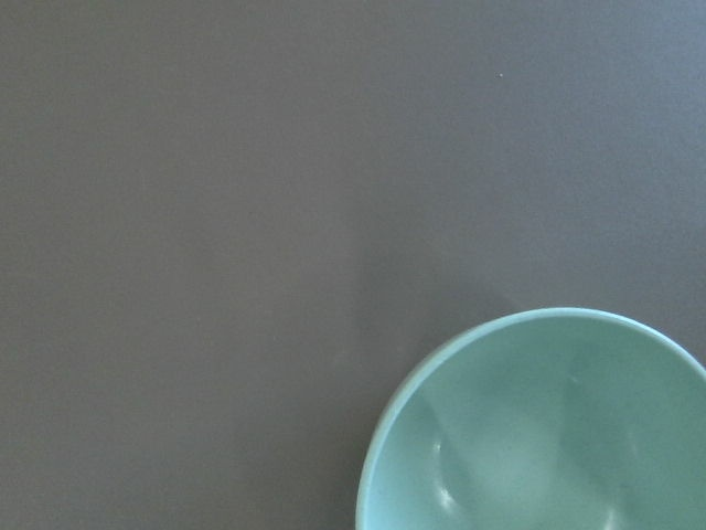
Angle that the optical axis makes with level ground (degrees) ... 84°
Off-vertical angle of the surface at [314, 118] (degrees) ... 90°
